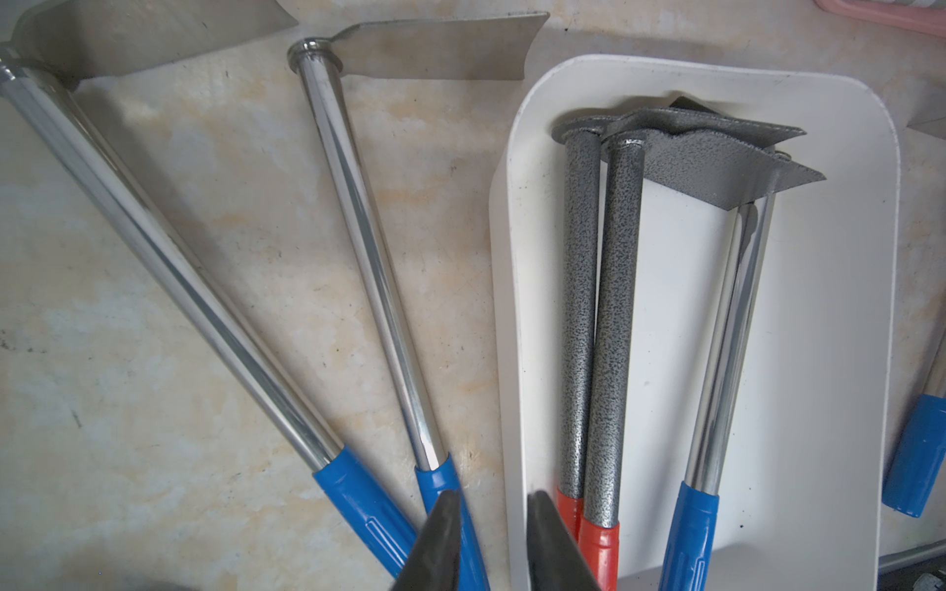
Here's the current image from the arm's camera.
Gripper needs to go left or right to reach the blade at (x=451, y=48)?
My answer: left.
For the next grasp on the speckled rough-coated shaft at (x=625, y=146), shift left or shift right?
I'm going with right.
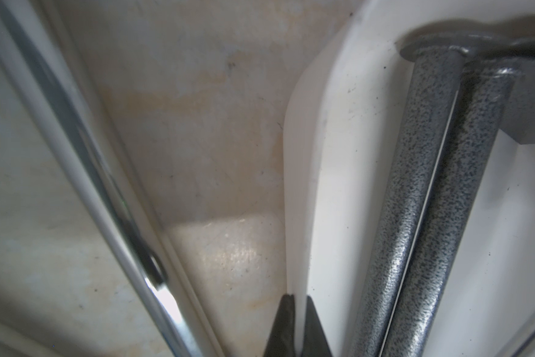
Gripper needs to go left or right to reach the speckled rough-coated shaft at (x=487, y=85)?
My answer: right.
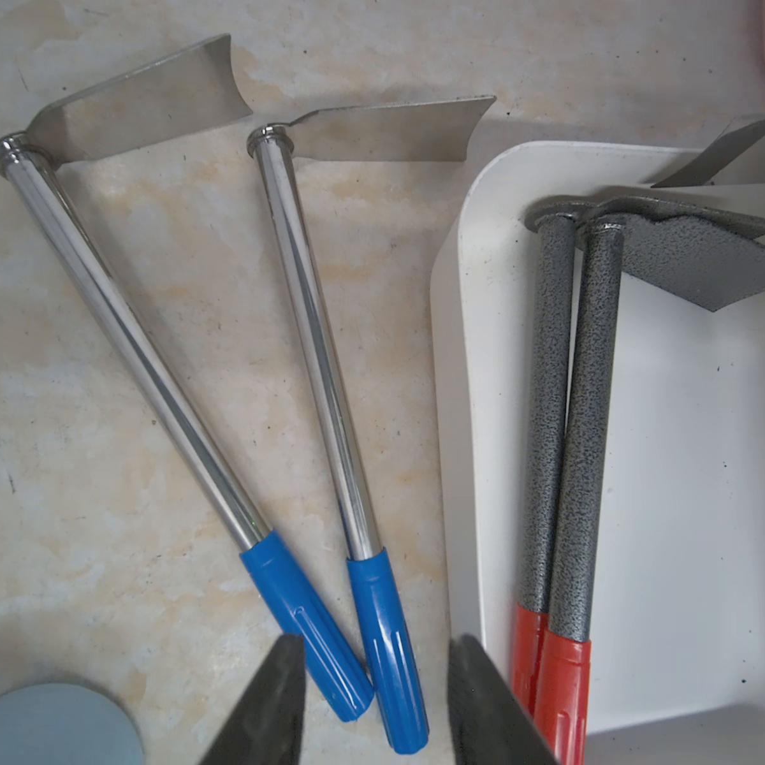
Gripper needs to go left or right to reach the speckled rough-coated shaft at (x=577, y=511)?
My answer: right.
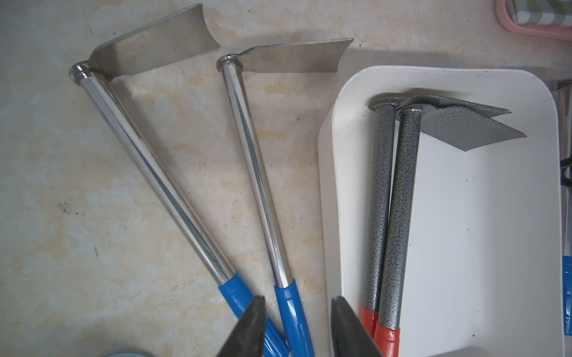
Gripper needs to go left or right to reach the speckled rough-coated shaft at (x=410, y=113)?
My answer: right.
